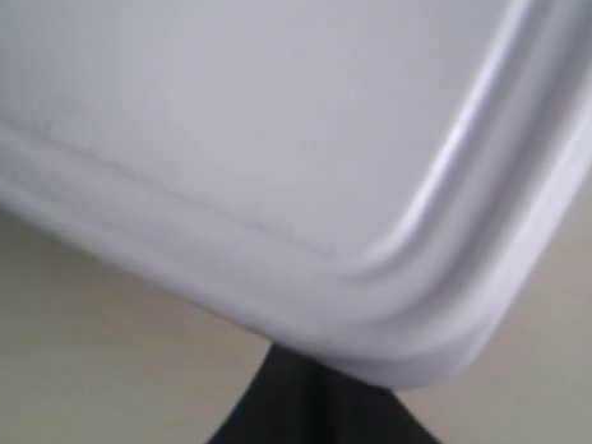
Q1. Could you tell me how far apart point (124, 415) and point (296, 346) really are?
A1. Approximately 100mm.

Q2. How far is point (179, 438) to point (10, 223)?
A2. Approximately 87mm.

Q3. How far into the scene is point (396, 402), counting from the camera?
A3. Approximately 89mm.

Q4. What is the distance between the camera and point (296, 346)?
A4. Approximately 107mm.

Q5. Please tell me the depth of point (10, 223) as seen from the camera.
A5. Approximately 204mm.

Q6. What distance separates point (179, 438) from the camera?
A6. Approximately 180mm.

